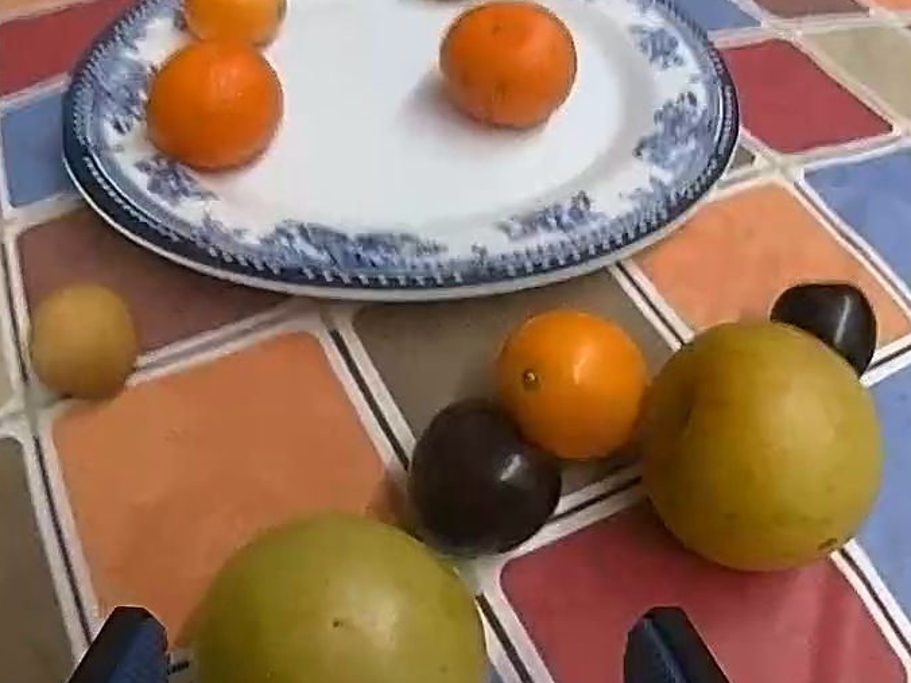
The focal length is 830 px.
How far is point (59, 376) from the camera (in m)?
0.178
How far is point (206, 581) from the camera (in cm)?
16.4
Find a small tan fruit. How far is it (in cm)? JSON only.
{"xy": [81, 328], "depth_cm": 17.6}
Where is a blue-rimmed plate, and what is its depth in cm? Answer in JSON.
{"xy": [372, 194], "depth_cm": 22.6}
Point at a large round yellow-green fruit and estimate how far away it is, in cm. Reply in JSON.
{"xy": [334, 644], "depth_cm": 11.4}
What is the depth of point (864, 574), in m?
0.159
